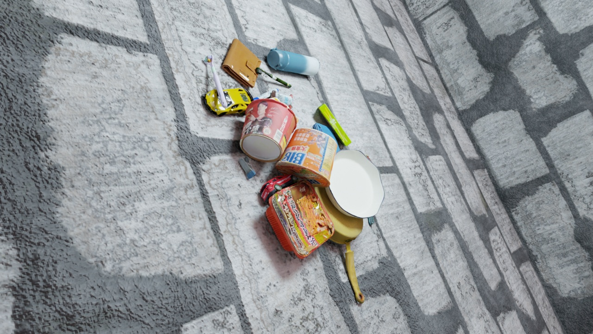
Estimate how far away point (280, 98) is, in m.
1.267
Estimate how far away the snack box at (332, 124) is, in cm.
142.0
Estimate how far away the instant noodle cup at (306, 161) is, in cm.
110.9
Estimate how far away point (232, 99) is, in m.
1.062
